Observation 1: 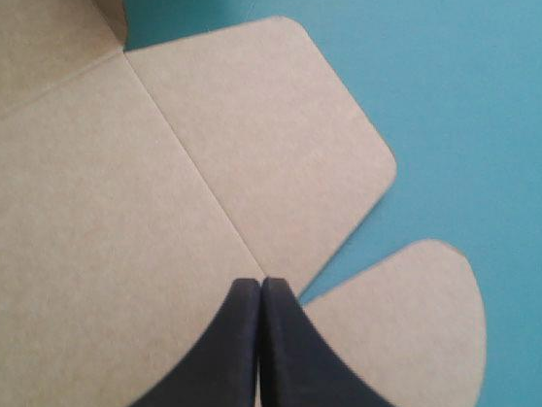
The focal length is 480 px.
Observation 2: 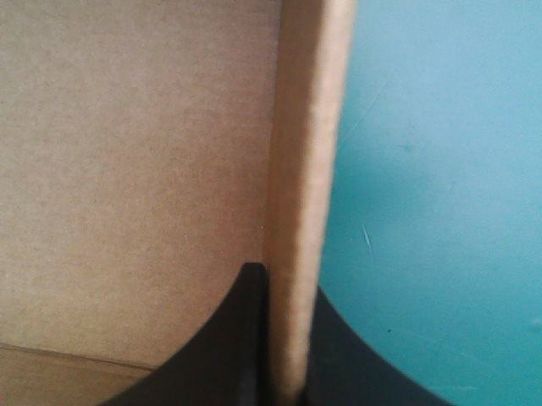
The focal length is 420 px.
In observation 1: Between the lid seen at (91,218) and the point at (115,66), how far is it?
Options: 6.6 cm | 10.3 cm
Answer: 10.3 cm
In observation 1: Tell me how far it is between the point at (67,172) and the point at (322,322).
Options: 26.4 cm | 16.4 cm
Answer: 16.4 cm
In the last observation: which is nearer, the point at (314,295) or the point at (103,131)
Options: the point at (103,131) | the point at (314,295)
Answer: the point at (314,295)
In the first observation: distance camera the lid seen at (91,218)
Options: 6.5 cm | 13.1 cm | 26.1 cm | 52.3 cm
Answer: 26.1 cm
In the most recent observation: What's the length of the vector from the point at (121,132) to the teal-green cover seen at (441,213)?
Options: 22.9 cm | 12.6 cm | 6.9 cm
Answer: 12.6 cm
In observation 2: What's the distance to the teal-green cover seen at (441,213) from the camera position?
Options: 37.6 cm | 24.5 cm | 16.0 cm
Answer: 16.0 cm
